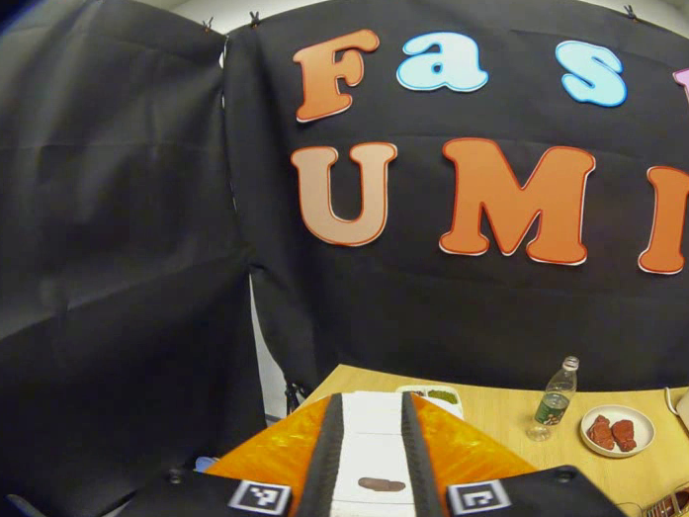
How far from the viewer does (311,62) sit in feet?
2.81

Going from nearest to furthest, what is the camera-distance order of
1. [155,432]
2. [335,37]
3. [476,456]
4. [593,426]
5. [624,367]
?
[476,456], [593,426], [624,367], [155,432], [335,37]

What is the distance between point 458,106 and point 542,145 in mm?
237

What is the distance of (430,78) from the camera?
0.69 metres

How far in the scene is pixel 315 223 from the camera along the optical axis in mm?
979

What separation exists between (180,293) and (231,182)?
1.665 ft

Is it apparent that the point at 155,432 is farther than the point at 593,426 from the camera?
Yes

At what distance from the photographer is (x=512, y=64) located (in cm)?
56.5

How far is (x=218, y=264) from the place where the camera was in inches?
38.76

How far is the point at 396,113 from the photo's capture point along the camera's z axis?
760mm

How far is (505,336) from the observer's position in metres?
0.71

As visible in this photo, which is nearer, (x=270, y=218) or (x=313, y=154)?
(x=313, y=154)

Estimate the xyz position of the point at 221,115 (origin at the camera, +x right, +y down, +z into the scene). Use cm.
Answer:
(-47.1, -61.7, 102.0)

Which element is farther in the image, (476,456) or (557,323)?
(557,323)

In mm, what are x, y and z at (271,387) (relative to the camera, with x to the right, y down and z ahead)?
(-349, 678, 1329)

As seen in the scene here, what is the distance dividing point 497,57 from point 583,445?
1067mm

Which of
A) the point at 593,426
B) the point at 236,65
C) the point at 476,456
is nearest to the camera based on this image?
the point at 476,456

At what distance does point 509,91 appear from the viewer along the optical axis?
1.934 ft

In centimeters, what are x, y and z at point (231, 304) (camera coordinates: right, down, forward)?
(-39.4, 18.0, 104.0)

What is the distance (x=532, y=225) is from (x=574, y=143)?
0.827 feet

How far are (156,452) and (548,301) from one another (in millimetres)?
1215

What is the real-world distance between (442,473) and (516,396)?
0.78 metres

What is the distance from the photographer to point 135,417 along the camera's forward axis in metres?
0.61
